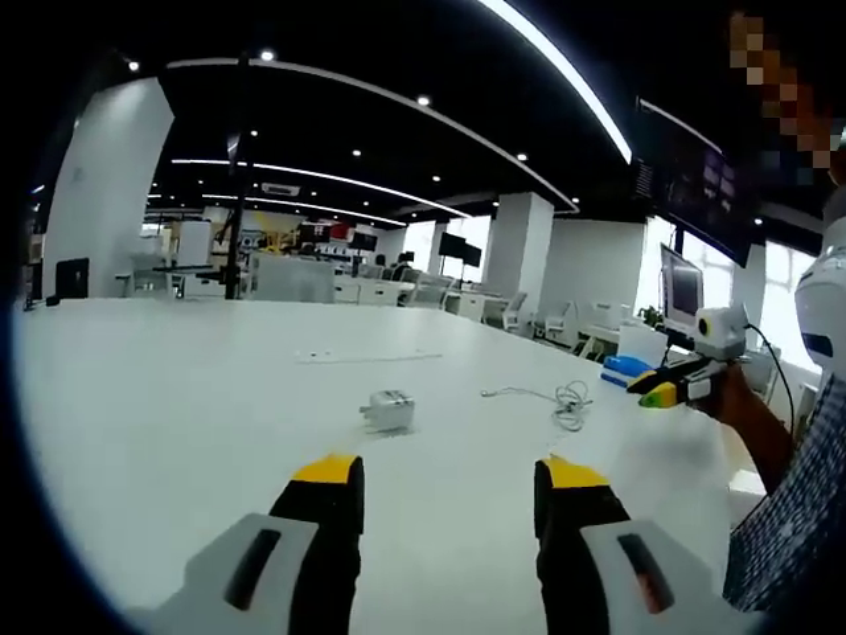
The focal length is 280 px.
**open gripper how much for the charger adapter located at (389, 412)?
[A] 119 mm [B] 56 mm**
B

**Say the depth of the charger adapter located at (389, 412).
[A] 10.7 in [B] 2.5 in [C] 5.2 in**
A

